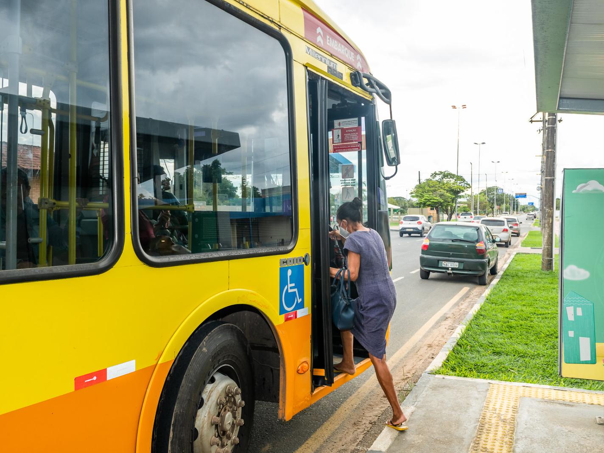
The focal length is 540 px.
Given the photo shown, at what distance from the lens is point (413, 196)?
6971 cm

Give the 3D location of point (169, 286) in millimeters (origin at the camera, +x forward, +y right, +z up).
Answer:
(2688, -644, -295)

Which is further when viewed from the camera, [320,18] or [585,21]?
[320,18]

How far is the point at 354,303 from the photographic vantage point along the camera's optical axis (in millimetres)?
4344

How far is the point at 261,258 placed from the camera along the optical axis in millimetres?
3448

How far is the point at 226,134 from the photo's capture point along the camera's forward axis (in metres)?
3.21

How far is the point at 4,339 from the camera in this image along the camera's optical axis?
1.95m

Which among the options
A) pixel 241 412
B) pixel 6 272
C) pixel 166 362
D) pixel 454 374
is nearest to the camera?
pixel 6 272

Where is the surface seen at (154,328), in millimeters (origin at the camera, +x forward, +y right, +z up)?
(2609, -693, -484)

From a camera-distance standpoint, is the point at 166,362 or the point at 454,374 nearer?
the point at 166,362

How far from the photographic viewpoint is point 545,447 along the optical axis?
12.7ft

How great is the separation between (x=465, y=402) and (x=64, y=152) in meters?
4.03

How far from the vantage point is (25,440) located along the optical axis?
6.74 feet

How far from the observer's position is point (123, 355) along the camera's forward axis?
95.6 inches

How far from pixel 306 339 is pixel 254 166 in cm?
135

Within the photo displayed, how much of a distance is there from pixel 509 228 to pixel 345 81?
2909 centimetres

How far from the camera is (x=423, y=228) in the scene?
38516 millimetres

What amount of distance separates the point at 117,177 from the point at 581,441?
149 inches

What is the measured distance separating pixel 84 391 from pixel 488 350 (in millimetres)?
5523

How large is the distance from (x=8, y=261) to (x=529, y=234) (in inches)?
1839

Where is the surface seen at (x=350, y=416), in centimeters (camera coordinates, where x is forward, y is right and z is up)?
(484, 44, -170)

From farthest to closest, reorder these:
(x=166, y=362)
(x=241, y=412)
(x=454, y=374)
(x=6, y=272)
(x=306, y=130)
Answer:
(x=454, y=374), (x=306, y=130), (x=241, y=412), (x=166, y=362), (x=6, y=272)

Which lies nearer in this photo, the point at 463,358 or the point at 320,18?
the point at 320,18
